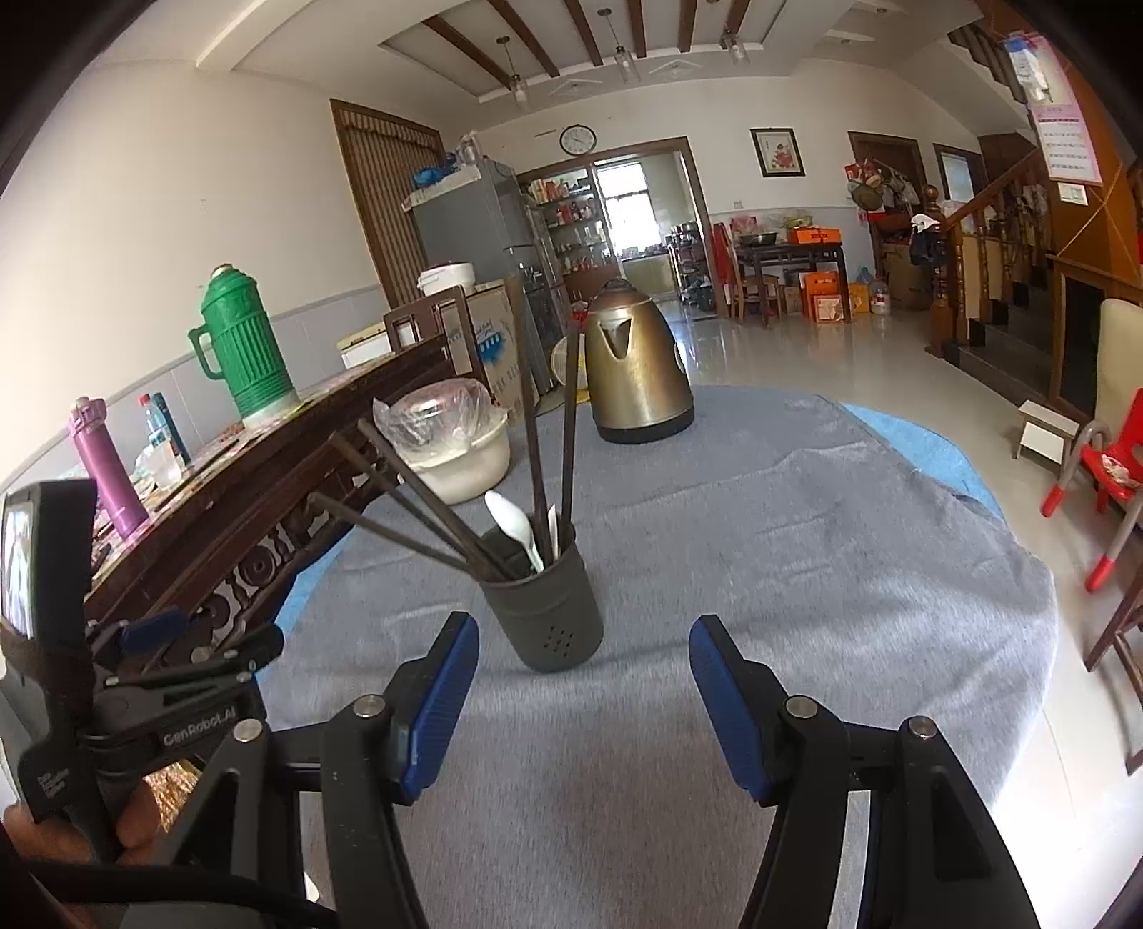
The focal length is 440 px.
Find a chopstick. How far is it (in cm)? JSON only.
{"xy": [490, 566], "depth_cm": 30.3}
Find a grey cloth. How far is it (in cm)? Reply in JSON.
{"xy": [585, 798], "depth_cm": 22.7}
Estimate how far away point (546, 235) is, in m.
3.594
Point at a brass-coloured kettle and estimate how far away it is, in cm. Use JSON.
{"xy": [636, 379], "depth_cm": 57.9}
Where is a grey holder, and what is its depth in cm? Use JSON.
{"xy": [549, 617], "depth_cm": 29.0}
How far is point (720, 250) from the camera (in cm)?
365.6
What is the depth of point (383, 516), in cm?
63.5
